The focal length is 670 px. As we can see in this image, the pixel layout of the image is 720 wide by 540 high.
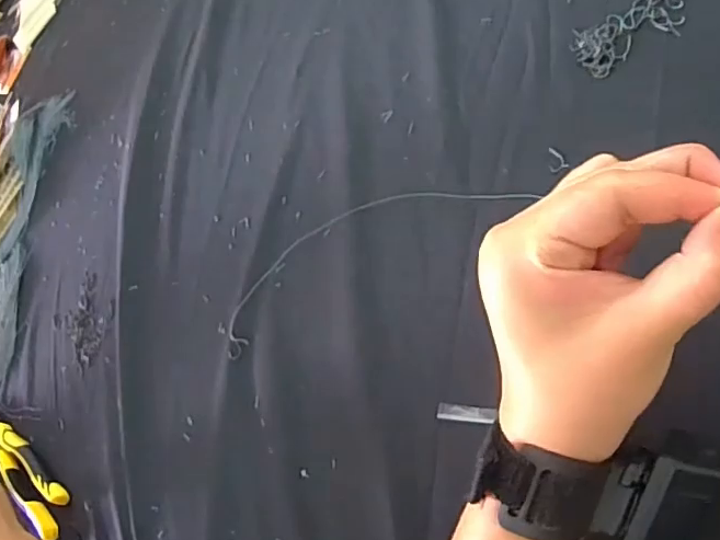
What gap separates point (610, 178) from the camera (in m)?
0.204

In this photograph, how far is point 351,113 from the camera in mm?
454

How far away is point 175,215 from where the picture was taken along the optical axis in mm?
521

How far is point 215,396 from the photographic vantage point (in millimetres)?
440

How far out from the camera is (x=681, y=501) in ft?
0.750

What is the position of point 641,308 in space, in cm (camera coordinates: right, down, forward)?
(8.9, 1.3, 20.0)

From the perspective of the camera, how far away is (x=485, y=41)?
41.3 centimetres

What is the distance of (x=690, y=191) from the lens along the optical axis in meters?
0.198

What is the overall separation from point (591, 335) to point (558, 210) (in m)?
0.043

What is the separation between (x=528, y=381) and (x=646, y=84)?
0.208 m

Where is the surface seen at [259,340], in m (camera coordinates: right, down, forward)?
(-0.067, 0.045, 0.432)

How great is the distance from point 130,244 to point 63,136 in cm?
23.8

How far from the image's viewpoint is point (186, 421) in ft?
1.477

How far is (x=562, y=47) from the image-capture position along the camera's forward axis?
0.380 metres

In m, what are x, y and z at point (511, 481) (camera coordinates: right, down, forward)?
(0.052, 0.078, 0.232)

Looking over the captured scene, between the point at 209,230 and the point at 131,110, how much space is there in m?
0.208
